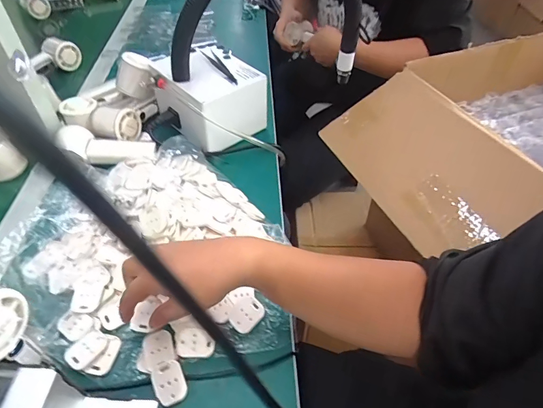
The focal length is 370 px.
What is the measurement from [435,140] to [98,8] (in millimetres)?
1028

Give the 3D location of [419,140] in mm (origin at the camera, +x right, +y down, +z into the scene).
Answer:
(211, -90, 520)

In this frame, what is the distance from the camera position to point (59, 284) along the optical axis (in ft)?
1.401

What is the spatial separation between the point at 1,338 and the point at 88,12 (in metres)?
1.058

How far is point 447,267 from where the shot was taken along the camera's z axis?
357mm

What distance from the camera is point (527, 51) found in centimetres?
64.1

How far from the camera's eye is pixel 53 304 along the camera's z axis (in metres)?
0.413

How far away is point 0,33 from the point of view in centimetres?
45.5

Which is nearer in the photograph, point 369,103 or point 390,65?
point 369,103

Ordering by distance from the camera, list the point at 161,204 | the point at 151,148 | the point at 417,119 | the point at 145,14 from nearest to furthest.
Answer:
1. the point at 161,204
2. the point at 417,119
3. the point at 151,148
4. the point at 145,14

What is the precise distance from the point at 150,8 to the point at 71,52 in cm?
27.6

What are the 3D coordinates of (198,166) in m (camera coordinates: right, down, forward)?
(-0.112, -0.057, 0.558)

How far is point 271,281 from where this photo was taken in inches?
13.52

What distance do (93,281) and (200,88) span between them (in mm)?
307

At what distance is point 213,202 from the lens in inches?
20.50

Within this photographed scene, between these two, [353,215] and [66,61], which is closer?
[66,61]

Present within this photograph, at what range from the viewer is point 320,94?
0.926 m

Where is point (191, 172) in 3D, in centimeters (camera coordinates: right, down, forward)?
(-11.9, -4.7, 54.7)

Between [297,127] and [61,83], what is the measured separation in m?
0.618

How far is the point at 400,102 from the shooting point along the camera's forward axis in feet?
1.762

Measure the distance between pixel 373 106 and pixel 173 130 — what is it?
32.6 cm

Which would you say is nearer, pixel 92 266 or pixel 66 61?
pixel 92 266

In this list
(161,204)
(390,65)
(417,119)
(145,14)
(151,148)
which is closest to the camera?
(161,204)
